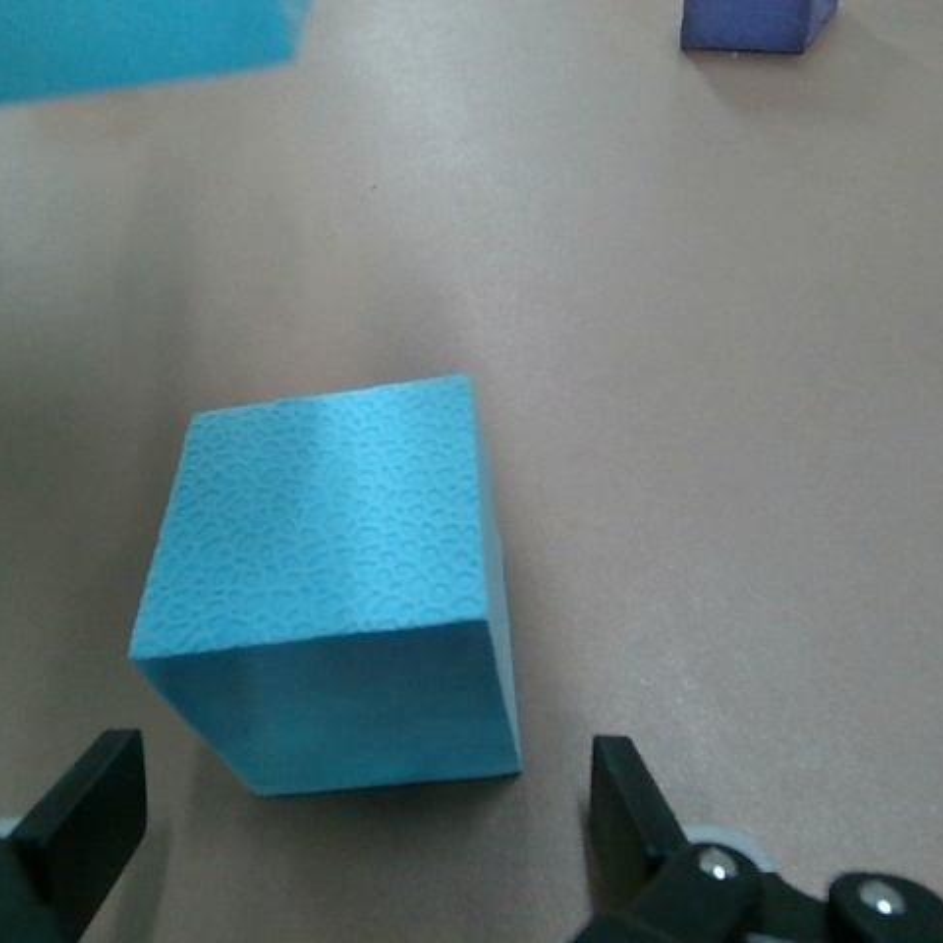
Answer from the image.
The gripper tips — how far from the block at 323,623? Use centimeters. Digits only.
5.3
